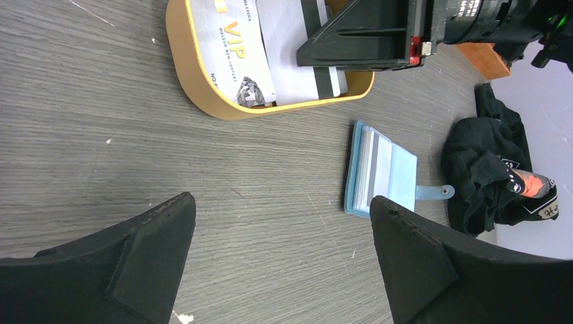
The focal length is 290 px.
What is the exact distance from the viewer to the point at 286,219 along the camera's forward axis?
0.260 meters

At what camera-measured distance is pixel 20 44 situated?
14.7 cm

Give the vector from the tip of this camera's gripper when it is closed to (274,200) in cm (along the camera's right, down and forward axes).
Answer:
(-0.8, 1.4, 10.3)

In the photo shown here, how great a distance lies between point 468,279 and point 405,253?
0.035 metres

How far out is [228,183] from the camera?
0.223 meters

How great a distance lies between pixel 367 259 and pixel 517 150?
55.1 cm

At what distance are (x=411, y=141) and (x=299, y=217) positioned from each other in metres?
0.245

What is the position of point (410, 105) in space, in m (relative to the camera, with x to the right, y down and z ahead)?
(0.183, -0.086, 0.428)

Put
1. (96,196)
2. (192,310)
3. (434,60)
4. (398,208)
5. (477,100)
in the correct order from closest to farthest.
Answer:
1. (398,208)
2. (96,196)
3. (192,310)
4. (434,60)
5. (477,100)

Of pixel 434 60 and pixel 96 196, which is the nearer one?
pixel 96 196

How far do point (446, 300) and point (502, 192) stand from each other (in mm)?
592

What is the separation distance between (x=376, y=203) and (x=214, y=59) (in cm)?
14.7

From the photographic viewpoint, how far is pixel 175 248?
121mm

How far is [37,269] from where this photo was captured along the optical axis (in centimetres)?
5.4

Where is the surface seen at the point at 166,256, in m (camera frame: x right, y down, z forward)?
(-0.046, 0.036, 0.112)

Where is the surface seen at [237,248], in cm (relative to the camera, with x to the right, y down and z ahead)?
(-3.8, 6.6, 22.6)

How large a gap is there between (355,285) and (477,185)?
0.335 meters

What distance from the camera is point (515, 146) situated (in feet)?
2.137

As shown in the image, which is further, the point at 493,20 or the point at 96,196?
the point at 493,20

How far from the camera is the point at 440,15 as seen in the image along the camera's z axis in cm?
20.2

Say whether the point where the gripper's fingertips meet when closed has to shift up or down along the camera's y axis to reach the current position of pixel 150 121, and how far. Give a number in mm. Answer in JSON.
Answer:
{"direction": "up", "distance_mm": 45}

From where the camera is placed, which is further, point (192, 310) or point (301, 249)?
point (301, 249)

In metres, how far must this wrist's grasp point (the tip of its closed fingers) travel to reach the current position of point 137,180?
0.096

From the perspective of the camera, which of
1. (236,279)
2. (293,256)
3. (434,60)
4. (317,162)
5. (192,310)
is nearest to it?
(192,310)

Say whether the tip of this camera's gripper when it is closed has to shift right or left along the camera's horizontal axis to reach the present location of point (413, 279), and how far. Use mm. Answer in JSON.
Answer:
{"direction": "right", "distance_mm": 45}

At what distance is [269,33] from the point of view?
0.231 m

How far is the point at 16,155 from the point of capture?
145 mm
